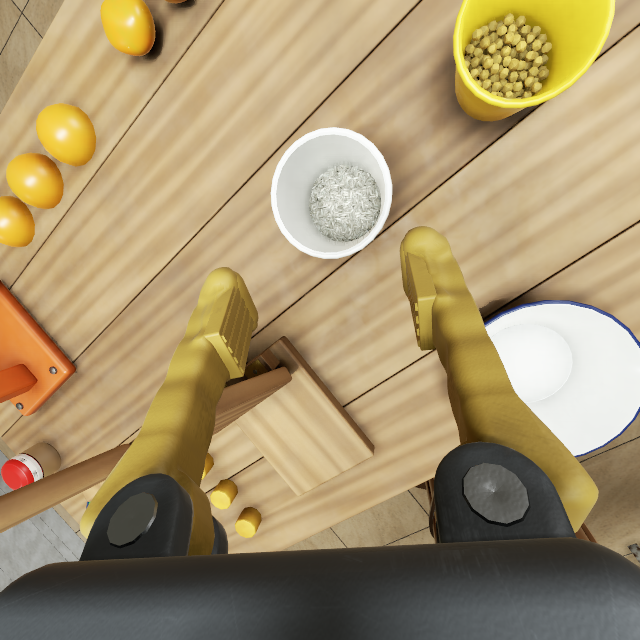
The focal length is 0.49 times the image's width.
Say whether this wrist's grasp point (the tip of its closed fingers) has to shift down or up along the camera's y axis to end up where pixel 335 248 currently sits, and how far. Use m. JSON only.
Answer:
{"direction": "up", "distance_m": 0.056}

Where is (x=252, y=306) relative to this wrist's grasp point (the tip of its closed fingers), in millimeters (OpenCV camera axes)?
(-30, 10, 4)

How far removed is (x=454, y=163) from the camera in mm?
350

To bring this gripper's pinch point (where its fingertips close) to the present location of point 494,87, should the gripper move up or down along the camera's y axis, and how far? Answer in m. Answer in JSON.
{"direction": "up", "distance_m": 0.196}

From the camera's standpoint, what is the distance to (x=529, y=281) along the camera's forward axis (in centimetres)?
36.3

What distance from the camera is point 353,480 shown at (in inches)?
18.86

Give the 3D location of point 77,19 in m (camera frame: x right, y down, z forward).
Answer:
(-0.292, -0.362, 0.398)

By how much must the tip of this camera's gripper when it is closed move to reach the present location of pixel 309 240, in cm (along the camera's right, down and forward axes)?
(-1.2, -6.5, 19.9)

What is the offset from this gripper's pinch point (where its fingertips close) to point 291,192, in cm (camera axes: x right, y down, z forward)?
(-3.0, -11.2, 19.7)

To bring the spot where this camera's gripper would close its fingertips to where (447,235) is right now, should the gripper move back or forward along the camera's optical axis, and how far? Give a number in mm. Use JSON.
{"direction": "forward", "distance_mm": 235}

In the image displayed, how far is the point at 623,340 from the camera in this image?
309 mm

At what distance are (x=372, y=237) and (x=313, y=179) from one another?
0.126 metres

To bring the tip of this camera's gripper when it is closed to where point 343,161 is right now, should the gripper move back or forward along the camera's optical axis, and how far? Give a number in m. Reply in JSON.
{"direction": "forward", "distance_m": 0.220}

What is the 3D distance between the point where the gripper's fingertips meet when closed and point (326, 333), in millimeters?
298

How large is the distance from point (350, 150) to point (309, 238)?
3.56 inches

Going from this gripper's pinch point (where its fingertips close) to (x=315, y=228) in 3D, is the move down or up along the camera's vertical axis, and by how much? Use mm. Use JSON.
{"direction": "up", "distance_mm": 91}

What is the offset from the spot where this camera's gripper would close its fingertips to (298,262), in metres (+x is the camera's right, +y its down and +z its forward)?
(-0.028, -0.056, 0.280)

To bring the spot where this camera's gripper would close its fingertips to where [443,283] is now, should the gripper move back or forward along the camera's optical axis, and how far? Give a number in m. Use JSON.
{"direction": "back", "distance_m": 0.036}

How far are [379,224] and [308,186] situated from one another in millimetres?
123

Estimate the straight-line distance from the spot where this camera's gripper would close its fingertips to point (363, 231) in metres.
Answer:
0.267
